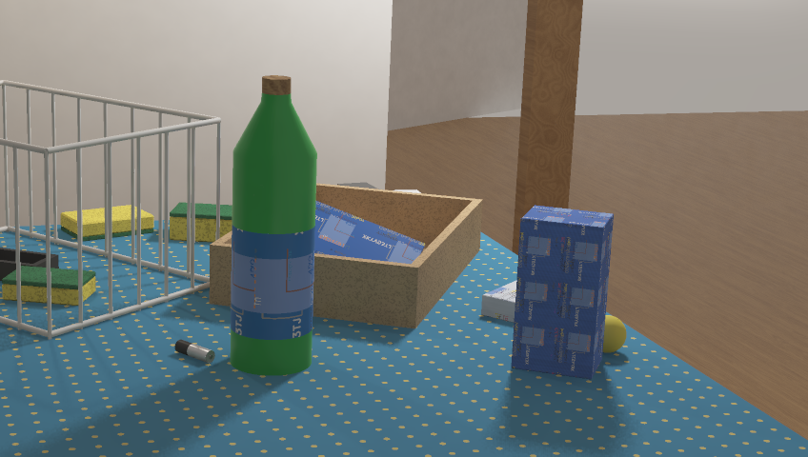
Seen from the camera, the sponge seen at (38, 286) lies at a depth of 6 feet.
Of the two, the battery seen at (194, 350) and the spot at (791, 128), the farther is the spot at (791, 128).
As far as I can tell, the bottle seen at (272, 238) is 5 feet from the camera.
The distance between the lens and the spot at (358, 287) is 6 feet.
Seen from the camera, of the spot at (605, 421) and the spot at (342, 221) the further one is the spot at (342, 221).
The battery seen at (194, 350) and the spot at (673, 123) are 19 feet apart.
The depth of the spot at (224, 413) is 5 feet.
Between the spot at (31, 266) and the spot at (673, 123), the one lying at greater depth is the spot at (673, 123).
